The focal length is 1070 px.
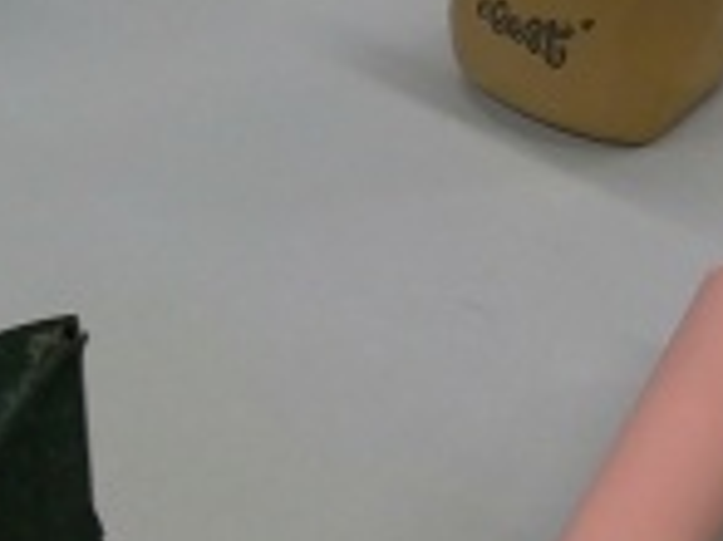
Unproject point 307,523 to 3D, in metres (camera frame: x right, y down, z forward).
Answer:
(-0.011, 0.053, 0.223)

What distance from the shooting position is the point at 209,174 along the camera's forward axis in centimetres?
31.6

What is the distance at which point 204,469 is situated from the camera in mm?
236

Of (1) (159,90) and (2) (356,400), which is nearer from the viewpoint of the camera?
(2) (356,400)

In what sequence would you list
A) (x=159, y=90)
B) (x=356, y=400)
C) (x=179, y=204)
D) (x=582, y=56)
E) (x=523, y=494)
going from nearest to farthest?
(x=523, y=494) → (x=356, y=400) → (x=582, y=56) → (x=179, y=204) → (x=159, y=90)

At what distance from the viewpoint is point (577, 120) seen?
30.0 cm

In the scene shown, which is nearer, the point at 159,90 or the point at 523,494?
the point at 523,494

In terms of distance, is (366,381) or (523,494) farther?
(366,381)

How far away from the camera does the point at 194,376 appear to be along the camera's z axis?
257 mm

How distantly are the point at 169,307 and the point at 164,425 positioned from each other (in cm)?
3.9

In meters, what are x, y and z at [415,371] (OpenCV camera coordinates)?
(0.013, 0.024, 0.250)

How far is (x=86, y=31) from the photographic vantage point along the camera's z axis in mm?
388

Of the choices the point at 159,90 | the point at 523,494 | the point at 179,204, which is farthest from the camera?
the point at 159,90

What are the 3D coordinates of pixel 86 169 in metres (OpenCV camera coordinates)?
(-0.084, -0.030, 0.325)

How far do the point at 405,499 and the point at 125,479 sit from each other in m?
0.06

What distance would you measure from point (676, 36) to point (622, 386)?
10.0 cm

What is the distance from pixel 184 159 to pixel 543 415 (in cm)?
14.3

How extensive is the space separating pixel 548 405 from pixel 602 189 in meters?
0.08

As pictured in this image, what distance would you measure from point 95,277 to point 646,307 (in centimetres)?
14.3

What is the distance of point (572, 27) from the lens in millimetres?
280

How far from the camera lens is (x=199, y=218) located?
30.1cm

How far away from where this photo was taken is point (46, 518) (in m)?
0.09

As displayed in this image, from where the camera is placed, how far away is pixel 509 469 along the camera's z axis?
22.7 cm
